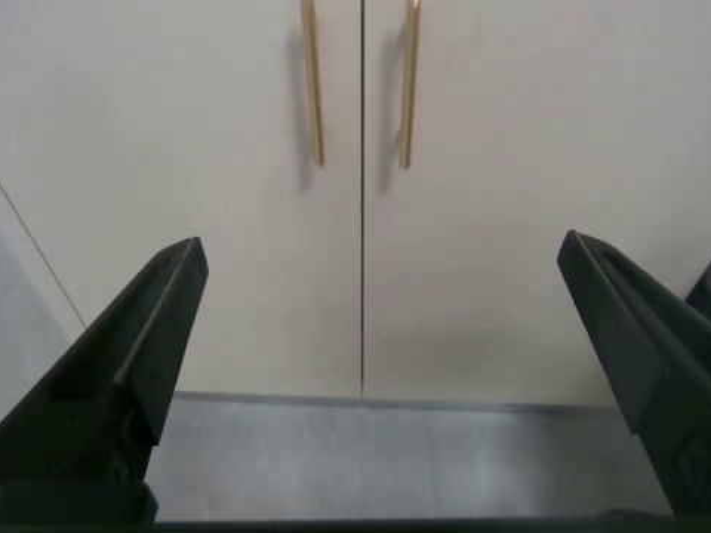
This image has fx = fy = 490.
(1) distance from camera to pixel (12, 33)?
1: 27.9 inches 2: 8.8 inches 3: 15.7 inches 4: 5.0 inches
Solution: 3: 15.7 inches
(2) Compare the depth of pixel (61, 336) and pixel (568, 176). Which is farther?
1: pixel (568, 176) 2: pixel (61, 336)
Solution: 2: pixel (61, 336)
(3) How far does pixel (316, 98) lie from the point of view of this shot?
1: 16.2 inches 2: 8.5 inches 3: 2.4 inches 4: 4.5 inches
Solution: 1: 16.2 inches
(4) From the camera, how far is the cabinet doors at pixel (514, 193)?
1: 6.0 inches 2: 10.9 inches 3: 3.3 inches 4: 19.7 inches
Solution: 4: 19.7 inches
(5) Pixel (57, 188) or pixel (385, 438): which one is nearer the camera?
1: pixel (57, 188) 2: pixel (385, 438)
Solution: 1: pixel (57, 188)
